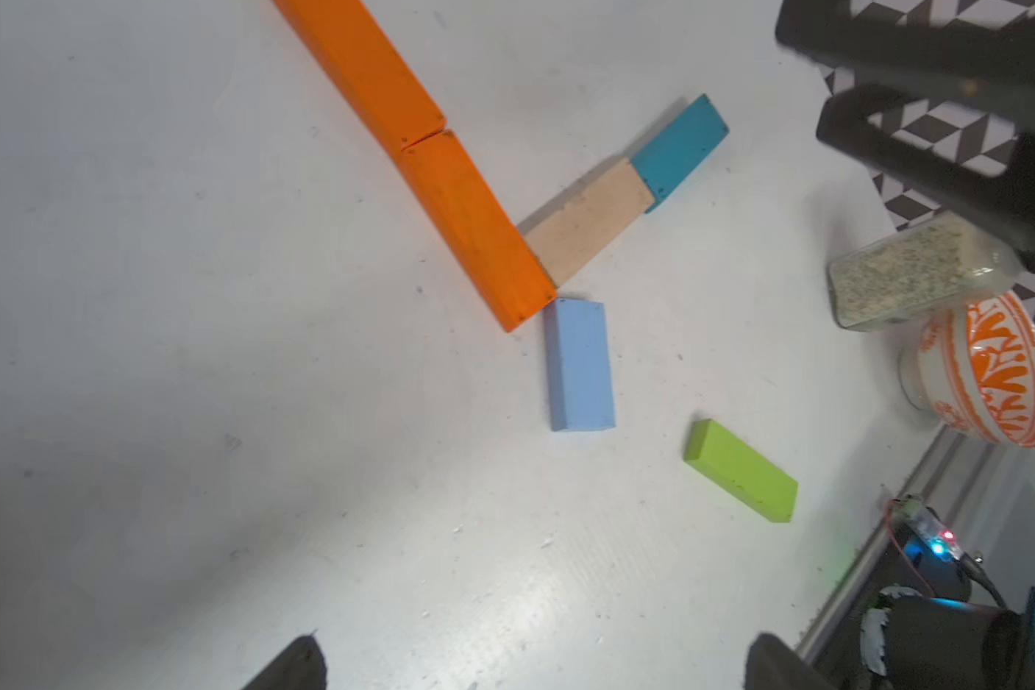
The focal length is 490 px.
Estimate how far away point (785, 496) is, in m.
0.286
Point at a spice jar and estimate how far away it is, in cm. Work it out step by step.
Pixel: (913, 275)
Opposite edges: (907, 228), (935, 313)
Size in pixels = √((935 - 907)² + (313 - 228)²) = 89 px
Physical size ≈ 5.4 cm
Depth = focal length · physical size / size in pixels = 490 · 5.4 / 89 = 29.7 cm
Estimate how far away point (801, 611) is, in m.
0.290
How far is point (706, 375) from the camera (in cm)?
29.4
